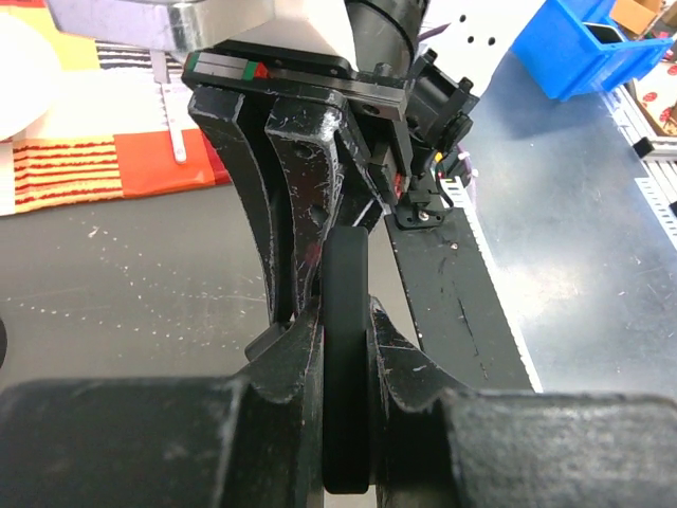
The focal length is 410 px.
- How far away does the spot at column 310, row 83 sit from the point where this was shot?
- 13.2 centimeters
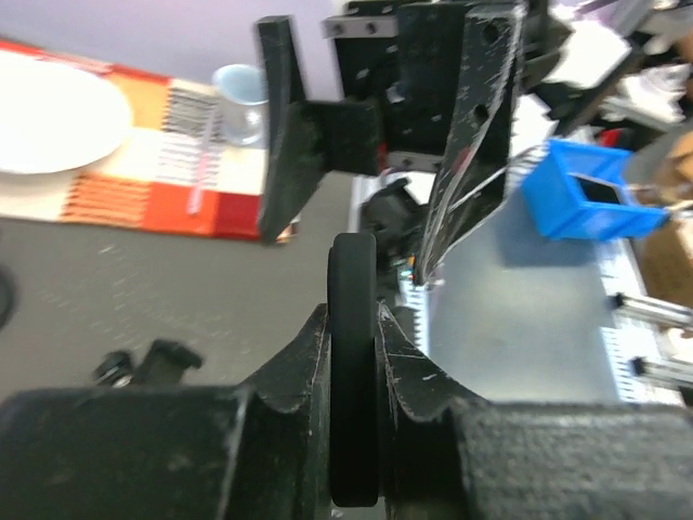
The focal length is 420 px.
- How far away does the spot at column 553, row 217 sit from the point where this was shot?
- 77.3 centimeters
